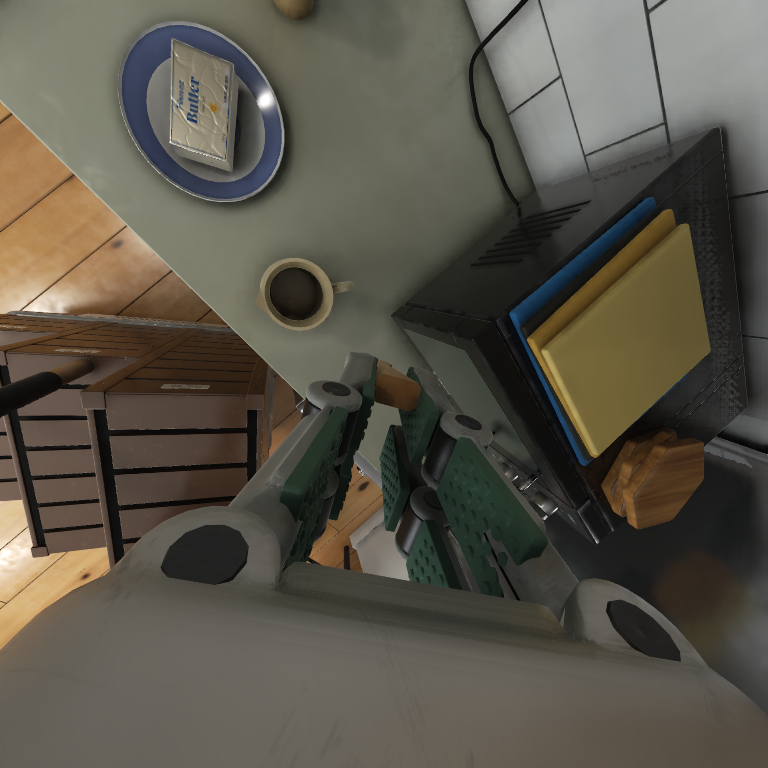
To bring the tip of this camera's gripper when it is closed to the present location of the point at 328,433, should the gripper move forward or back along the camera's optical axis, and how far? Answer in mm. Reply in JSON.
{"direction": "back", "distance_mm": 62}

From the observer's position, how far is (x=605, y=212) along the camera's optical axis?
1.073ft

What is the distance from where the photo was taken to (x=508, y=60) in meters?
0.443

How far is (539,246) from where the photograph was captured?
0.365m

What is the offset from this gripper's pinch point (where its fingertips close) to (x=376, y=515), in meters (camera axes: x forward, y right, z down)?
(1.648, -0.041, 0.745)

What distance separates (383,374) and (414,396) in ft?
0.044

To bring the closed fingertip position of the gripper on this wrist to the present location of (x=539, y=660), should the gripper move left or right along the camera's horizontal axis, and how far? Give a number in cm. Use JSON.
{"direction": "right", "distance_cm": 1.8}

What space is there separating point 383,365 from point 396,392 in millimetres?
61

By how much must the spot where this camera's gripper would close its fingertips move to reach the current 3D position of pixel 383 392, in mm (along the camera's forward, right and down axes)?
(-21, 2, -16)

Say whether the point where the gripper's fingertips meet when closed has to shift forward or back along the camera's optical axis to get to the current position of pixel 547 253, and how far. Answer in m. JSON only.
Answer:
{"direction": "forward", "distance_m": 0.211}

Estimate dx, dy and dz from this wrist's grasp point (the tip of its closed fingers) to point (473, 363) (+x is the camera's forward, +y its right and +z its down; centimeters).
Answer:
(21.9, 10.4, -4.2)

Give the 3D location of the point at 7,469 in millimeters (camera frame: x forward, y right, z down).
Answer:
(845, -1041, 236)

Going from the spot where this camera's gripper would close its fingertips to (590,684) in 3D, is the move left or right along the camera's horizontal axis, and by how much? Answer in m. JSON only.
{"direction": "right", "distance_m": 0.023}

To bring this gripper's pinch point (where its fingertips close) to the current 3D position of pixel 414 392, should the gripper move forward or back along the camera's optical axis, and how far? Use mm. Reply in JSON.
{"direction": "back", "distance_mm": 20}

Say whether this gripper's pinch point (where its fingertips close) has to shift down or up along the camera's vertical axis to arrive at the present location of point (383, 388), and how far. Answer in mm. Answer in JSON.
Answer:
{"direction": "up", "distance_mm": 17}

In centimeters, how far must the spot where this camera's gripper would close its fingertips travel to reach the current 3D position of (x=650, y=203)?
38.0

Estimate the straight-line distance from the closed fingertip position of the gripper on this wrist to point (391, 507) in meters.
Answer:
0.032

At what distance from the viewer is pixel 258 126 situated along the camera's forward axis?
401 mm

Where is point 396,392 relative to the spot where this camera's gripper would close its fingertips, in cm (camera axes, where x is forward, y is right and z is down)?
(-2.1, 0.6, -1.6)
